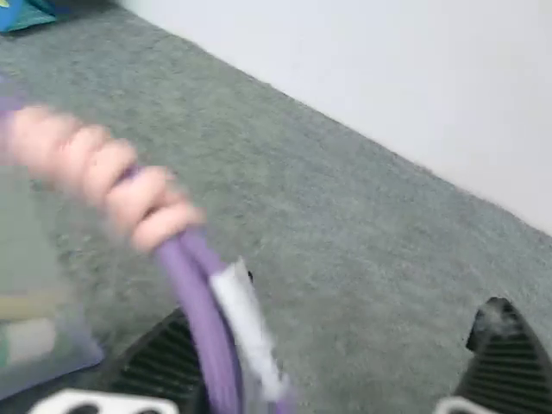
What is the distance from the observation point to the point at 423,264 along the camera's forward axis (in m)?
0.361

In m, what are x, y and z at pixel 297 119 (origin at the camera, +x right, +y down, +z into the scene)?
(0.014, -0.102, 0.448)

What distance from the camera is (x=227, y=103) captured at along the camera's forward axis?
1.425 feet

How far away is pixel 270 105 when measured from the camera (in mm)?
452

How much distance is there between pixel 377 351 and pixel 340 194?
0.155m

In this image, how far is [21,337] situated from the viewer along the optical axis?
9.65 inches

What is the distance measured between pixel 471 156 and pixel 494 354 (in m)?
0.375

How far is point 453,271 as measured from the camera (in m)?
0.365

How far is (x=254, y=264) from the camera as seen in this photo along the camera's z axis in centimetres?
31.8

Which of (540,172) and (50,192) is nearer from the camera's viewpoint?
(50,192)

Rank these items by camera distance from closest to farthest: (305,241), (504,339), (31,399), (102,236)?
(504,339) < (31,399) < (102,236) < (305,241)

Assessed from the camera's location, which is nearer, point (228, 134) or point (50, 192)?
point (50, 192)

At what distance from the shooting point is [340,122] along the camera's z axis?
1.522 ft

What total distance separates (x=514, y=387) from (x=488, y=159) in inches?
15.16

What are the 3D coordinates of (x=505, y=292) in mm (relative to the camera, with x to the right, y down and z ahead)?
(206, 79, 364)

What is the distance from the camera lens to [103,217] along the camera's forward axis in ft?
1.018

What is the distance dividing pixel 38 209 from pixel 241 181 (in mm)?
166

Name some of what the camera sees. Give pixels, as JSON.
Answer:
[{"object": "beaded strap", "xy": [122, 185]}]
